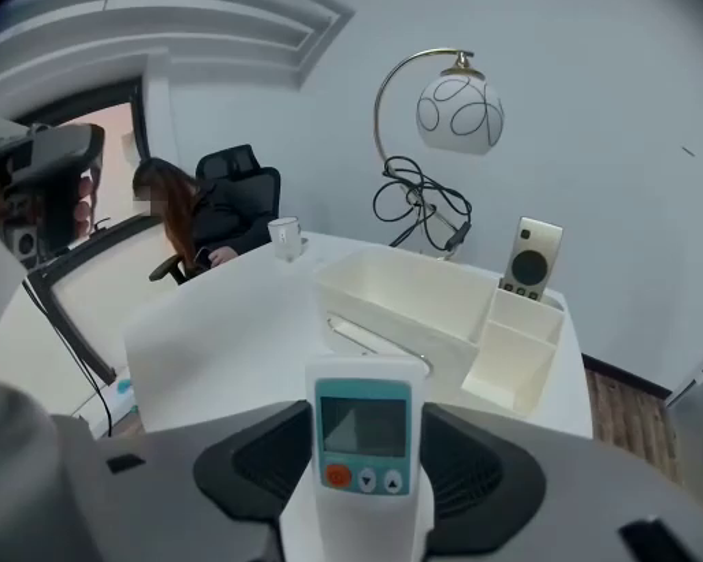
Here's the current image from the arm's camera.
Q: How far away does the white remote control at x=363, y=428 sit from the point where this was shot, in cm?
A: 7.7 cm
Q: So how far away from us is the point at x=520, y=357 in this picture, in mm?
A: 156 mm
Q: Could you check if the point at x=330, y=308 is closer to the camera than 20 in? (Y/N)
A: Y
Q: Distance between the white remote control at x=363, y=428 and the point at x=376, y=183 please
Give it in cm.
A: 138.0 cm
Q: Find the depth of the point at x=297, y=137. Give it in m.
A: 1.422 m
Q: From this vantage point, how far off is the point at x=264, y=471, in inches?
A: 2.0 in
